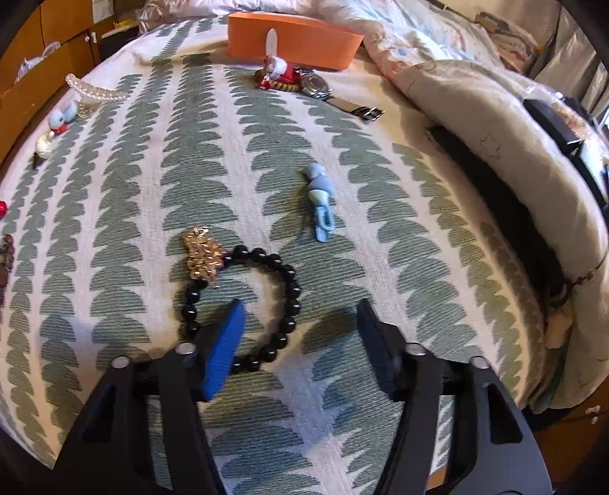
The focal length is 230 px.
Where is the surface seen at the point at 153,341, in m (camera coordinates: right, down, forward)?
(-0.079, 0.052, 0.101)

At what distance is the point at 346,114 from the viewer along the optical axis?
0.206m

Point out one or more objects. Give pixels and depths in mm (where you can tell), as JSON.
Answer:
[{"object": "black bracelet", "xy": [244, 301]}, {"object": "bedspread", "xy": [381, 267], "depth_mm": 137}]

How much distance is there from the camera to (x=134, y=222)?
0.127 metres

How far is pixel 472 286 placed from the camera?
14.0cm

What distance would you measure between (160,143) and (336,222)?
6.00 inches

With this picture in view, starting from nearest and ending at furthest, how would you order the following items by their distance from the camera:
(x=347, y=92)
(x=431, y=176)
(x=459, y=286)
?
(x=459, y=286) → (x=431, y=176) → (x=347, y=92)

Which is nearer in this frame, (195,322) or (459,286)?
(195,322)

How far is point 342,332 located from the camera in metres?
0.119

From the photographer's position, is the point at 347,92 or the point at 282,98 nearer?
the point at 282,98

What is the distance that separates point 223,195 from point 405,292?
126mm

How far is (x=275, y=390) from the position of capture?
0.331 feet

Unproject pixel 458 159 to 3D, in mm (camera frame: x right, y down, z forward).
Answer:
(202, -108, 239)

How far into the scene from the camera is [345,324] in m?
0.121

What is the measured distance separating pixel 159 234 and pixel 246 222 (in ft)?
0.182

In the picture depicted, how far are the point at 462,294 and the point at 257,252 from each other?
14.1 centimetres

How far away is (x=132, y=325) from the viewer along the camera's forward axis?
4.00 inches

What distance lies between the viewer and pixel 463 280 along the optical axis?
0.141 m
